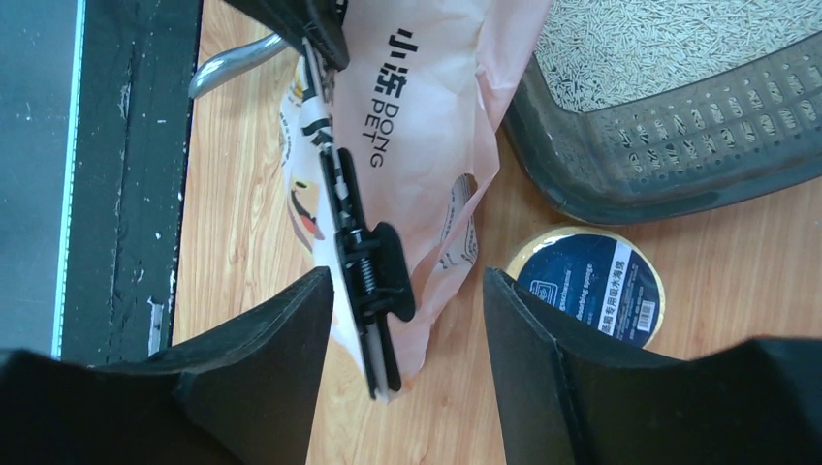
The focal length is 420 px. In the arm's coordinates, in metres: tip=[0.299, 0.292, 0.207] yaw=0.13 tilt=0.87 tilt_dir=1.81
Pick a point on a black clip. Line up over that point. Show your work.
Black clip: at (369, 249)
Where the gripper would land: (396, 275)
Gap right in the picture ≈ -0.010 m
Gap up in the picture ≈ 0.010 m
Picture right, in the arm's axes = (cos(yaw), sin(yaw)) = (cos(0.13), sin(0.13)) = (0.992, 0.130)
Picture up, in the arm's axes = (-sin(yaw), cos(yaw)) = (-0.130, 0.992)
Move = gap right * picture right + gap up * picture up = -0.010 * (0.992, 0.130) + 0.010 * (-0.130, 0.992) = (-0.011, 0.009) m
New position = tip + move = (0.299, 0.292) + (-0.011, 0.009) = (0.288, 0.301) m
Distance to move = sqrt((-0.011)^2 + 0.009^2) = 0.014 m
Already lined up (within 0.02 m)? 0.014 < 0.02, so yes
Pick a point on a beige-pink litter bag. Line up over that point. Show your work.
Beige-pink litter bag: at (426, 82)
Where the gripper would land: (396, 275)
Gap right in the picture ≈ 0.009 m
Gap up in the picture ≈ 0.087 m
Picture right, in the arm's axes = (cos(yaw), sin(yaw)) = (cos(0.13), sin(0.13)) = (0.992, 0.130)
Picture up, in the arm's axes = (-sin(yaw), cos(yaw)) = (-0.130, 0.992)
Move = gap right * picture right + gap up * picture up = 0.009 * (0.992, 0.130) + 0.087 * (-0.130, 0.992) = (-0.002, 0.087) m
New position = tip + move = (0.299, 0.292) + (-0.002, 0.087) = (0.297, 0.379) m
Distance to move = sqrt((-0.002)^2 + 0.087^2) = 0.087 m
Already lined up (within 0.02 m)? 0.087 >= 0.02, so no
